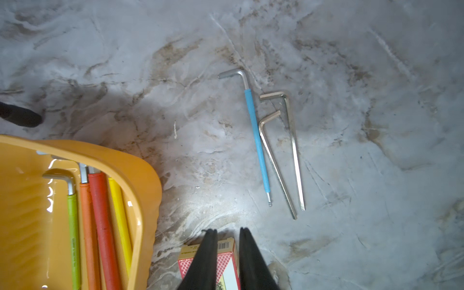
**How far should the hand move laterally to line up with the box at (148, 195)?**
7.4 cm to the left

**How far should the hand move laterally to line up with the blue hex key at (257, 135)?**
3.0 cm to the right

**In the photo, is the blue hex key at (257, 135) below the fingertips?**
no

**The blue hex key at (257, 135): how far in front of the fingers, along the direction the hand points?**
10.1 cm

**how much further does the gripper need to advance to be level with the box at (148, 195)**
4.9 cm

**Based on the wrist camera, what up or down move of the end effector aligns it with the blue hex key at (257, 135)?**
1.6 cm up

